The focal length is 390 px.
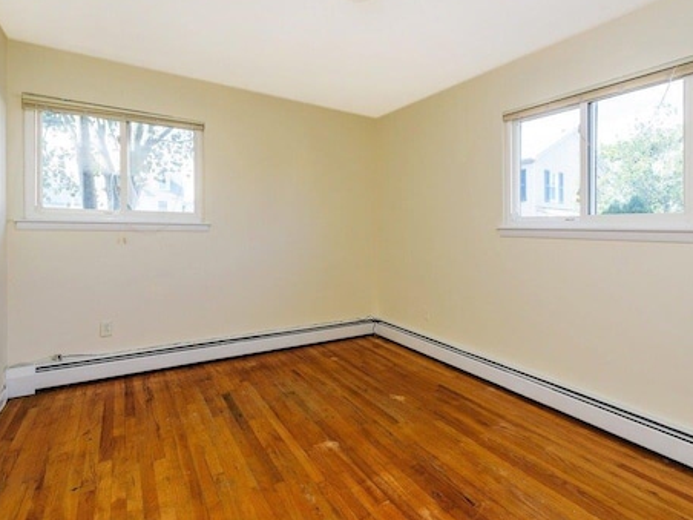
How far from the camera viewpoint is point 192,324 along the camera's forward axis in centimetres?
331

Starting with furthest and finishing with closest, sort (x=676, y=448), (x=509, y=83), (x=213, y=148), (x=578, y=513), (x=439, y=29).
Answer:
(x=213, y=148), (x=509, y=83), (x=439, y=29), (x=676, y=448), (x=578, y=513)

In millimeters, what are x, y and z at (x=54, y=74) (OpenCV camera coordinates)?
(-2043, -1309, 2676)

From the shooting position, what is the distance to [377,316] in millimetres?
4265

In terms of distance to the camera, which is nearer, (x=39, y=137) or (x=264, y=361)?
(x=39, y=137)

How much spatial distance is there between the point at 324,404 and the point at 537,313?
5.04 ft

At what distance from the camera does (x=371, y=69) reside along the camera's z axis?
2900 mm

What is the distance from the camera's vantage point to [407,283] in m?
3.86

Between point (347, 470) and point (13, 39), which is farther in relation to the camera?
point (13, 39)

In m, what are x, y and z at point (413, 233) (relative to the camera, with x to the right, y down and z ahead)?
(0.65, -0.27, 3.74)

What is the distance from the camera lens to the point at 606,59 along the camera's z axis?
2.14 meters

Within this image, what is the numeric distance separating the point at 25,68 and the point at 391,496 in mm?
3423

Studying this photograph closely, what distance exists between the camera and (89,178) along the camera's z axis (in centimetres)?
291

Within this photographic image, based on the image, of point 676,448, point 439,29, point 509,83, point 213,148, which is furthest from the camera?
point 213,148

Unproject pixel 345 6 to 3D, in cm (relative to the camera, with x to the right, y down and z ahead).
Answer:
(0, -141, 207)

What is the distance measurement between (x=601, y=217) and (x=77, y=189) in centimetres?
357

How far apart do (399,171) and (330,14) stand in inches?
74.9

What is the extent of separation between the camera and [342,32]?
2.36 m

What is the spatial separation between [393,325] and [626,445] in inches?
85.7

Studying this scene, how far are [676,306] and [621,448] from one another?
79cm

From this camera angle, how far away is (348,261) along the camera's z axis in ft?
13.6

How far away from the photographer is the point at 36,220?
2.69 metres

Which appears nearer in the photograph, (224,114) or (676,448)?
(676,448)
